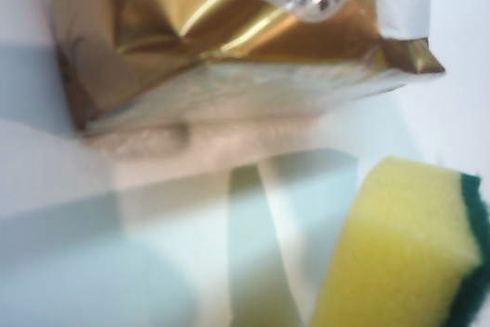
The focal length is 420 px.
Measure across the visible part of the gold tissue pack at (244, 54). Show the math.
Physical span ≈ 9.8 cm
Edge pixels: (58, 54), (431, 54)
Apparent span = 431 - 58 = 373 px
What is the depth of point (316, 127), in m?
0.166
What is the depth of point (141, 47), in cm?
7.3
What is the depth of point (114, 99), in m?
0.085
